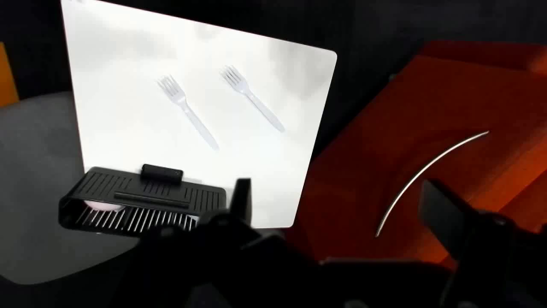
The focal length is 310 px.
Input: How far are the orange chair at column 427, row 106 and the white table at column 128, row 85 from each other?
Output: 793 mm
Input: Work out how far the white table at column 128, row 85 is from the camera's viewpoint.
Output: 542 mm
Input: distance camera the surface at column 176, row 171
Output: 613 mm
